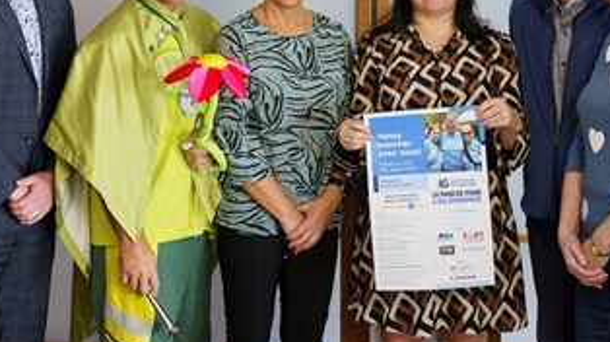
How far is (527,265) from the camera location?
11.8 feet

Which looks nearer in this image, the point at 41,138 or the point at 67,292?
the point at 41,138

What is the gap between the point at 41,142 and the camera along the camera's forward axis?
231 centimetres

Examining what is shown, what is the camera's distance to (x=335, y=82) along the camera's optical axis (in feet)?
7.33

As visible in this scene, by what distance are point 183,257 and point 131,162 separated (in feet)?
0.99

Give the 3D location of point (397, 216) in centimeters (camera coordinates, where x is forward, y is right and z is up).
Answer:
(217, 23, -11)

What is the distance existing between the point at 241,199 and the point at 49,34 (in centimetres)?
70

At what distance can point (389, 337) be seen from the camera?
7.51 ft

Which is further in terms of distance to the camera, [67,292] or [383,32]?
[67,292]

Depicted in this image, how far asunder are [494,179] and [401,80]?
36 centimetres

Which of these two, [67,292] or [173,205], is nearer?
[173,205]

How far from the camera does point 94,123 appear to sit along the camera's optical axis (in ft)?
7.02

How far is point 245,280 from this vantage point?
87.8 inches

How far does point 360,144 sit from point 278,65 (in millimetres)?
292

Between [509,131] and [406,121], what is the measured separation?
28 centimetres

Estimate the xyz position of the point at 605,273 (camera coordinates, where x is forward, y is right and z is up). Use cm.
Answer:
(202, 69, -23)

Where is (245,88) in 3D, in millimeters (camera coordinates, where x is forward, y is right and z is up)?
(2120, -146, 204)

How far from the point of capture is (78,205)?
7.53 feet

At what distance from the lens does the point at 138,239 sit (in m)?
2.18

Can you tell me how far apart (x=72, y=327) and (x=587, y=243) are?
1.48m

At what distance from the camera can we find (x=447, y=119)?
2128 millimetres
